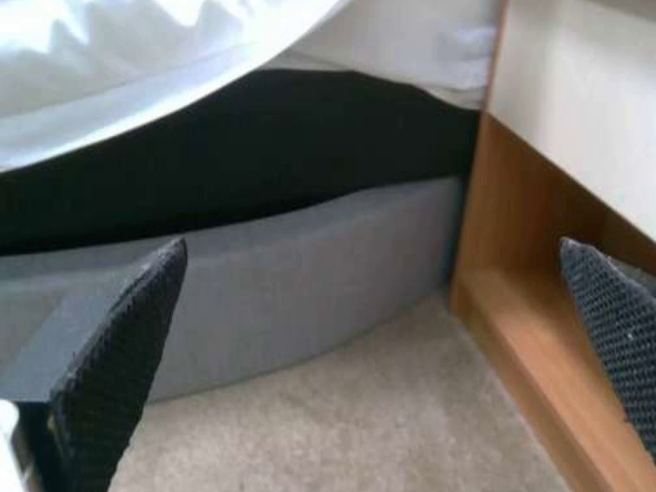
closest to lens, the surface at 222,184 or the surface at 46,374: The surface at 46,374
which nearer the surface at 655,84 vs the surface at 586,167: The surface at 655,84
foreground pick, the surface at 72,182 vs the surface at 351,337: The surface at 72,182
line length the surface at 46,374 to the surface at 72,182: 444mm
